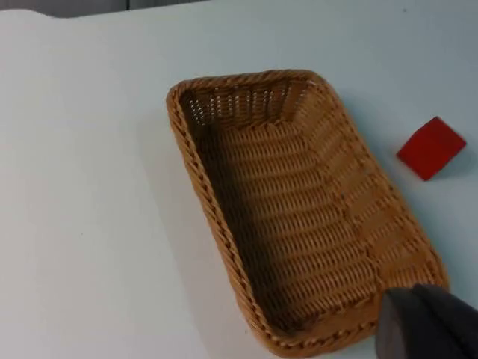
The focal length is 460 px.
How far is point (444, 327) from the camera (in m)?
0.096
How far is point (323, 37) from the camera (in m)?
0.687
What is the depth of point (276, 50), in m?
0.648
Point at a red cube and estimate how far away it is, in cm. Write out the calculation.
Pixel: (434, 143)
Opposite edges: (414, 133), (446, 162)
Apparent span = sqrt((446 - 414)**2 + (162 - 133)**2) = 43 px
Real span ~ 5.1 cm
Depth = focal length * real span / apparent span = 460 * 5.1 / 43 = 54.6 cm
